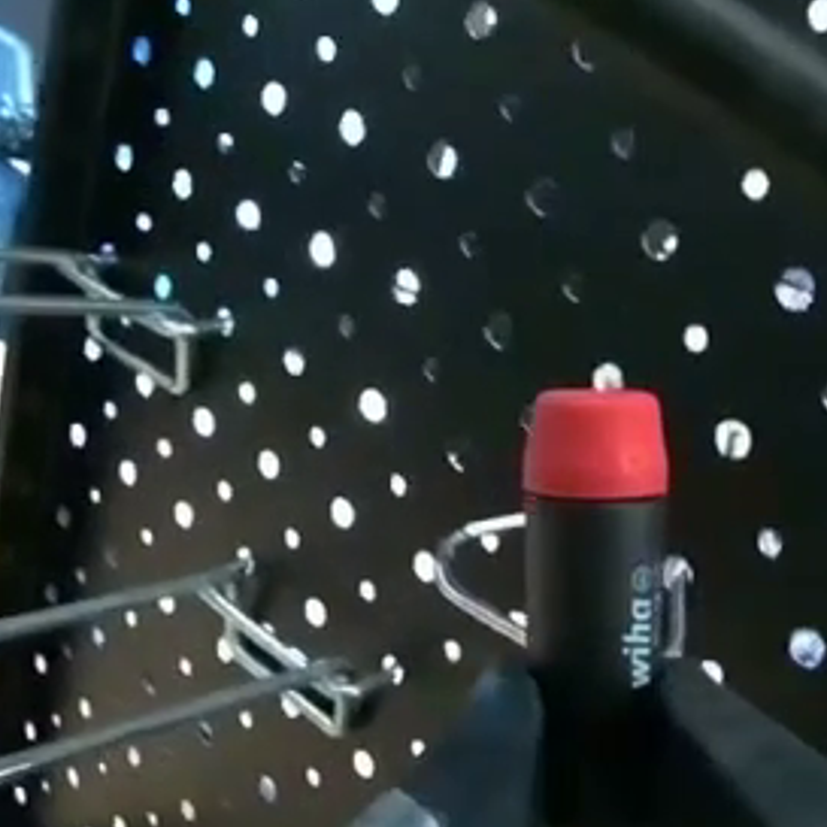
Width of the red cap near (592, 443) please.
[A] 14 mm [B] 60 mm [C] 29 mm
[A]
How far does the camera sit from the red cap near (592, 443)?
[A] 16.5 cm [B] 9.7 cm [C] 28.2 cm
[B]
